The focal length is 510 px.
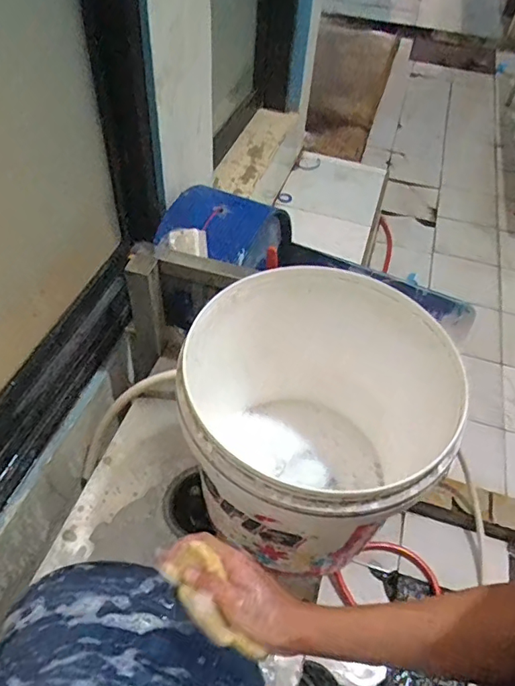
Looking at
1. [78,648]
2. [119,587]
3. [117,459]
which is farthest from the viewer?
[117,459]

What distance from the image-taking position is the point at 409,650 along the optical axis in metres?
0.426

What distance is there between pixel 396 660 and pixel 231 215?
0.740m

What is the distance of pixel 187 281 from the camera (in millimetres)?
833

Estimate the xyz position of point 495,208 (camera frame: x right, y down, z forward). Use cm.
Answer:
(116.5, -66.0, 248.1)

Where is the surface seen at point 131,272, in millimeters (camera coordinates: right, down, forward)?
(-194, -108, 784)

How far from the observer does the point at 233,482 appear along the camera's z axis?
1.564 feet

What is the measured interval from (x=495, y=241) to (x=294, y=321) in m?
2.054

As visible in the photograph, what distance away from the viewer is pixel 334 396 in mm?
795

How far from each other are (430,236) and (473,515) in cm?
140.5

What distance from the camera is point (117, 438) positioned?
83.0 centimetres

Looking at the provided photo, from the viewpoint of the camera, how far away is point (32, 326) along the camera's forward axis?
106.4cm

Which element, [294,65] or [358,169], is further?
[358,169]

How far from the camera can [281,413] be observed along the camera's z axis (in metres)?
0.809

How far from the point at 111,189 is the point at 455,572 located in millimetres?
1382

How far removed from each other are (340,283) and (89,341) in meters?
0.496

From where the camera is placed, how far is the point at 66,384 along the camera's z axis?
87.2cm

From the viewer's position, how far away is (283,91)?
2.010 m

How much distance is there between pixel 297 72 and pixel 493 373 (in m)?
1.329

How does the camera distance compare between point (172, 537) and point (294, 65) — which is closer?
point (172, 537)

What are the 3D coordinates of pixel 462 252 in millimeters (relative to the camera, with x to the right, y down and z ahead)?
(991, -436, 2455)

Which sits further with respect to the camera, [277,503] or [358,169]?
[358,169]

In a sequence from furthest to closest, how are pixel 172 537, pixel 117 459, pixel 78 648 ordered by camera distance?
pixel 117 459 → pixel 172 537 → pixel 78 648
